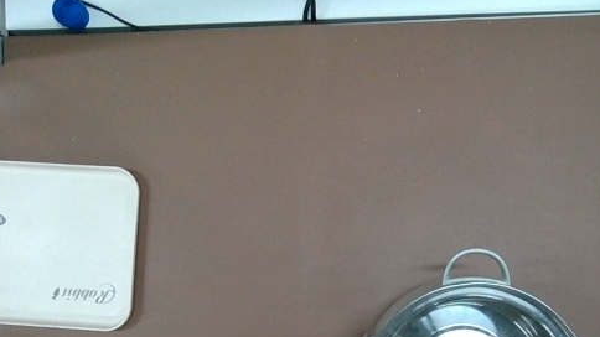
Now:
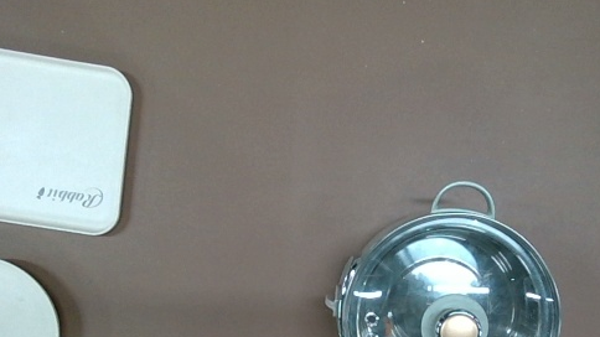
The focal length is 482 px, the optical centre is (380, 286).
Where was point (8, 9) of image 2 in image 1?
[24, 125]
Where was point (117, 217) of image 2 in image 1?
[129, 310]
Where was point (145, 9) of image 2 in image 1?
[148, 109]
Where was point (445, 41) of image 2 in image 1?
[442, 108]
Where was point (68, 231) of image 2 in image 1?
[83, 328]
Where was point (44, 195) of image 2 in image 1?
[58, 295]
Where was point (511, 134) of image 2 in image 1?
[519, 192]
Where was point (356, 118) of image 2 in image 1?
[359, 191]
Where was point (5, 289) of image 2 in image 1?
out of view
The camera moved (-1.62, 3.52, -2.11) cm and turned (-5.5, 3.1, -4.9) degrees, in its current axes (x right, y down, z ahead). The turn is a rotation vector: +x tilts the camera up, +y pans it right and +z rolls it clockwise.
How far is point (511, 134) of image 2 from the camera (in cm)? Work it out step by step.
Same point in image 1: (519, 192)
Lens distortion: small
Corrected for the turn = (519, 192) rotated by (5.5, -3.1, 4.9) degrees = (503, 156)
Parallax in y = 156 − 134 = 22 px
Pixels from centre = 156 − 286 = -130 px
Depth = (focal length × move down − pixels from centre × move ahead) ÷ parallax = (482 × 3.52 − (-130) × (-2.11)) ÷ 22 = (1696.64 − 274.3) ÷ 22 = 1422.34 ÷ 22 = 64.7 cm
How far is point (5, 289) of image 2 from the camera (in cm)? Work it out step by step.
Same point in image 1: out of view, so can't triangulate
Estimated depth ≈ 63.9 cm
